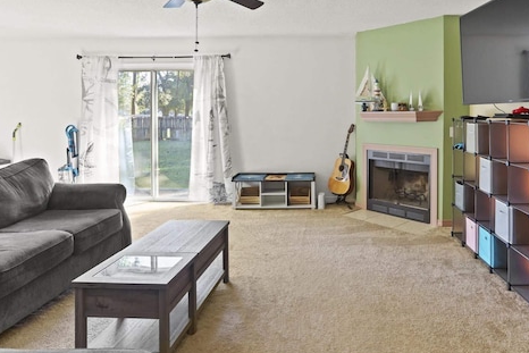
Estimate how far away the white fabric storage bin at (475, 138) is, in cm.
329.5
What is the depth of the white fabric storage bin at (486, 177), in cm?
315.4
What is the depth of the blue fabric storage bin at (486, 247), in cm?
315.0
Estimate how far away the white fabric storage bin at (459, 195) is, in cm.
372.1
